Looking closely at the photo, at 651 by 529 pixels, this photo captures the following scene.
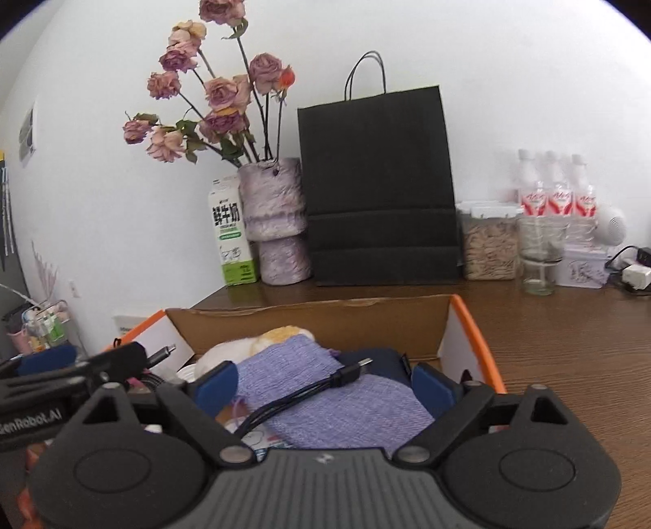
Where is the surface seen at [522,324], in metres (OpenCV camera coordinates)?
(0.243, 0.038, 0.317)

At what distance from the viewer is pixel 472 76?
1.367ft

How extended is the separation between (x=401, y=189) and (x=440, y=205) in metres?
0.067

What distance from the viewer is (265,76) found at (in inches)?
14.87

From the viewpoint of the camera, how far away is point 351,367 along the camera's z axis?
8.02 inches

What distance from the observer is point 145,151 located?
71.4 centimetres

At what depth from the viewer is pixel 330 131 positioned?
1.512ft

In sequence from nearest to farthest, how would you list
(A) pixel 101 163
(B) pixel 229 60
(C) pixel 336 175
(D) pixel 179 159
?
(C) pixel 336 175 → (B) pixel 229 60 → (D) pixel 179 159 → (A) pixel 101 163

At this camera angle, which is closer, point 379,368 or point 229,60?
point 379,368

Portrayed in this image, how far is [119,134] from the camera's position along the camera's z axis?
72.2cm

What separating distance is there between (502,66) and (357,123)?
335 mm

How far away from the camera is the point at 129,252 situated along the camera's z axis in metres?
0.881

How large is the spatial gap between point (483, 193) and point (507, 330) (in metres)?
0.313

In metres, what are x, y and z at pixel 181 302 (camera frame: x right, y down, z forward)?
(-0.449, 0.026, 0.866)

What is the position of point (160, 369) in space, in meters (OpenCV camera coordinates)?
(-0.149, 0.068, 0.237)

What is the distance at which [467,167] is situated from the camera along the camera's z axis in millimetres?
494

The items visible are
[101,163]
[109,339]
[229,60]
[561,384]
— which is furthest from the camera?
[109,339]

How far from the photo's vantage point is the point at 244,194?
21.19 inches

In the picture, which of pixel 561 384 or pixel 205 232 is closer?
pixel 561 384

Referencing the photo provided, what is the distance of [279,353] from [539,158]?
1.830ft

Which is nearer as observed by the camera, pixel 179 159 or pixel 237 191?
pixel 237 191

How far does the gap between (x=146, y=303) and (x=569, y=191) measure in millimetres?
1235

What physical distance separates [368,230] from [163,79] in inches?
19.25
